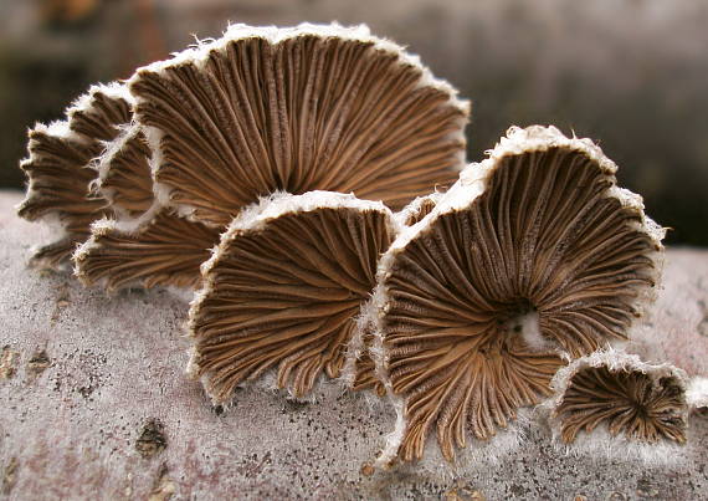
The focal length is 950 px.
Less than 30 millimeters between the lens and the cluster of mushroom? (Y/N)
Answer: N
Less than 50 millimeters between the lens and point <83, 143>? (Y/N)
Answer: N
Less than 60 millimeters between the lens and point <347, 367>? (Y/N)
Answer: N
Less than 46 millimeters between the lens and point <172, 107>? (Y/N)
Answer: N
Less than 60 millimeters between the lens and point <707, 335>? (Y/N)
Answer: N
